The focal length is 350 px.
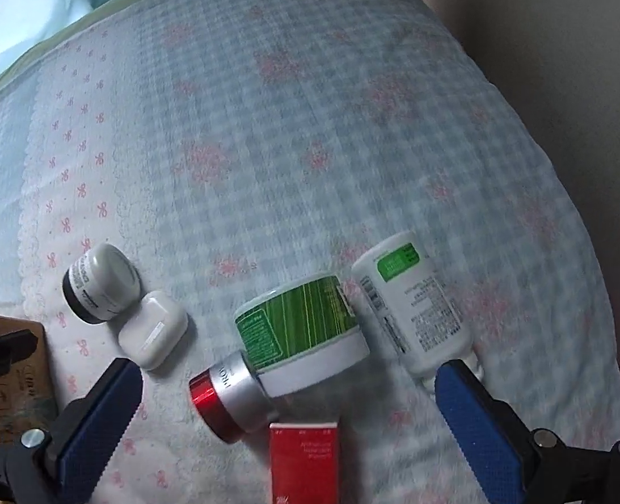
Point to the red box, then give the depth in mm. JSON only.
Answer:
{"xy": [305, 491], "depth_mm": 177}

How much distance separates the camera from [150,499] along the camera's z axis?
21.4 centimetres

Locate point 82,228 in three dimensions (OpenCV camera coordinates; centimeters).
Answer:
(-21.8, -2.5, 28.4)

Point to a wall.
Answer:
(569, 46)

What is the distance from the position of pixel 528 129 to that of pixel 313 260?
415 mm

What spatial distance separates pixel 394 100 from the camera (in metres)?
0.283

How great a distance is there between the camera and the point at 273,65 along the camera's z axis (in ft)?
1.007

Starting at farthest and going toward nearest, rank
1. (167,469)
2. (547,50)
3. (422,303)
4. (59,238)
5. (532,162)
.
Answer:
(547,50)
(59,238)
(532,162)
(167,469)
(422,303)

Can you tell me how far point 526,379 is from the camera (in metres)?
0.210

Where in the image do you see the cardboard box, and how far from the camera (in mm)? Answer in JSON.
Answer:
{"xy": [24, 392], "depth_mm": 206}

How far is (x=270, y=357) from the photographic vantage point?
18.4 centimetres

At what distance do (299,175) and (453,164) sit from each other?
126 millimetres

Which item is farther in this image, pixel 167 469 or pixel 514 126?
pixel 514 126

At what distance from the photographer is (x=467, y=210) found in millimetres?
249

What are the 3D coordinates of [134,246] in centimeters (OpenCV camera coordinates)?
(-15.1, -0.6, 27.4)

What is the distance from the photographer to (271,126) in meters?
0.287

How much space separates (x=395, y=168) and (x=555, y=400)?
0.226 m

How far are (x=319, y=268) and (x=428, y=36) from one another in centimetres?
28.6

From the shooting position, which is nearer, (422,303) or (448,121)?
(422,303)

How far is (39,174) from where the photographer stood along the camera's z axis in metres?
0.312
